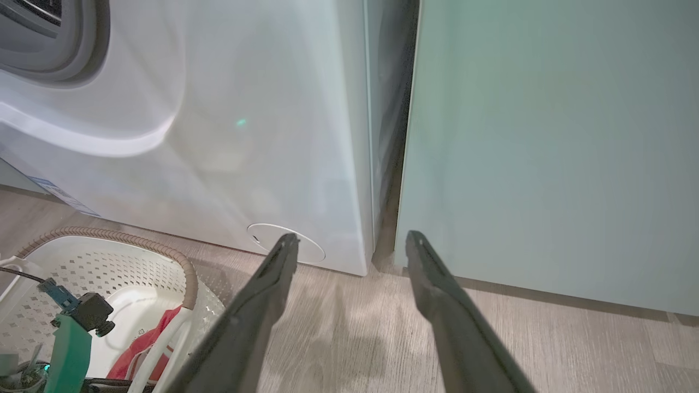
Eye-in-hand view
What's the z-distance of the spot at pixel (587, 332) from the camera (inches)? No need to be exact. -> 14 inches, roughly.
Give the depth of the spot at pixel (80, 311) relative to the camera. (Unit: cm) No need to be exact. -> Looks like 24 centimeters.
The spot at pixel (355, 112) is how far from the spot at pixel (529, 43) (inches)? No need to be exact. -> It comes to 4 inches.
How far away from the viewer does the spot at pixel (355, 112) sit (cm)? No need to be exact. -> Close to 17 centimeters.
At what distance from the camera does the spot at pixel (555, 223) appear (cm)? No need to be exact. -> About 20 centimeters.
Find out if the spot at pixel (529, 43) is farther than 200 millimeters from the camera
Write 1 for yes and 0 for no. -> 0
